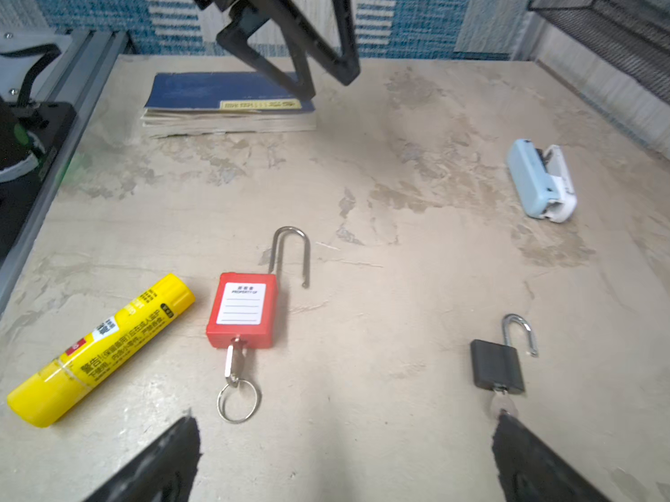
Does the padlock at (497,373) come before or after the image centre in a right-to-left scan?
before

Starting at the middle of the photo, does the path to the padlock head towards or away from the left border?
away from

